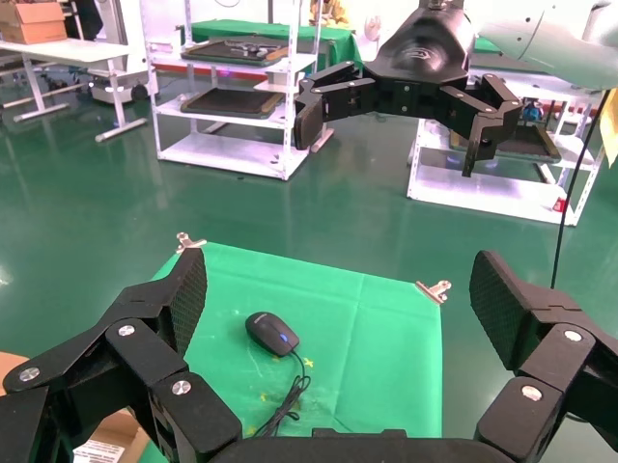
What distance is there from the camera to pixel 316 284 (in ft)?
2.83

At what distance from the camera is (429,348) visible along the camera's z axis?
2.409 ft

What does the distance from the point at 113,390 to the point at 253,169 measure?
2800 millimetres

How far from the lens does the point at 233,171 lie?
286.8 centimetres

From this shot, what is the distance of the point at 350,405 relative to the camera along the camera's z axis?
0.63 meters

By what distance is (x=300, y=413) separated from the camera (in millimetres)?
619

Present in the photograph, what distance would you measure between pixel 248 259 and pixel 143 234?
58.44 inches

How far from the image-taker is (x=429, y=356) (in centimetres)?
72.1

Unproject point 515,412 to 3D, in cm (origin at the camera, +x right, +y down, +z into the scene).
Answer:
(4.0, 3.5, 7.9)

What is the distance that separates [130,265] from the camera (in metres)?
2.00

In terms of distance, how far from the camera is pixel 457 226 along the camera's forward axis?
238.5cm

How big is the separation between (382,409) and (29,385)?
2.020ft

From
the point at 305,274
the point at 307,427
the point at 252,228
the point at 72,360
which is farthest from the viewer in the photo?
the point at 252,228

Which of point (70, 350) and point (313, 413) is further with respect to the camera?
point (313, 413)

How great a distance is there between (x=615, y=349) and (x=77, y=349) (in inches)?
5.11

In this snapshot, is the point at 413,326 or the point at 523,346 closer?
the point at 523,346

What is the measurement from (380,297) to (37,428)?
0.79m

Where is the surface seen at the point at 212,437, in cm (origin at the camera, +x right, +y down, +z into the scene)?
(-1.7, 3.7, 7.4)

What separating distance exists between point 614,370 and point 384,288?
771 millimetres

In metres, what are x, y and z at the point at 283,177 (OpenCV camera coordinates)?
(-0.166, -0.356, 2.764)

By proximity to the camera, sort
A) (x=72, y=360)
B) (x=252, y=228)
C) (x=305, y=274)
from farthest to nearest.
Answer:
1. (x=252, y=228)
2. (x=305, y=274)
3. (x=72, y=360)

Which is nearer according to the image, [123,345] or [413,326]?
[123,345]

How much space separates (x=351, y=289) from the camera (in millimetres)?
853
